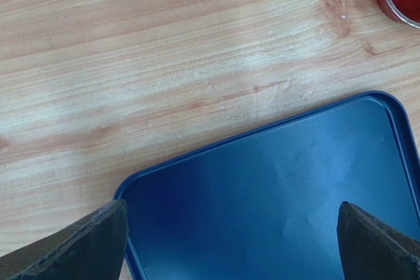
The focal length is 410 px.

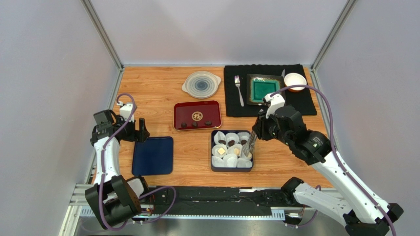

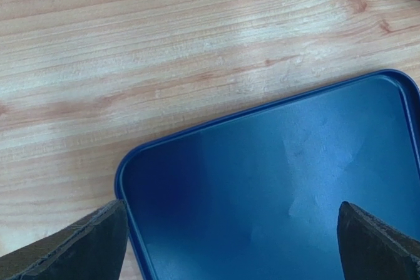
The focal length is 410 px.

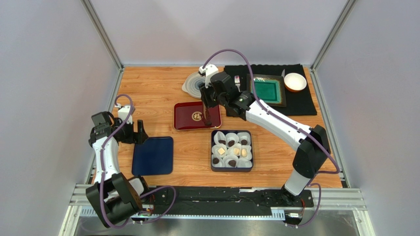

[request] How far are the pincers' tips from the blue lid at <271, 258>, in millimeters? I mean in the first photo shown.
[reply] 114
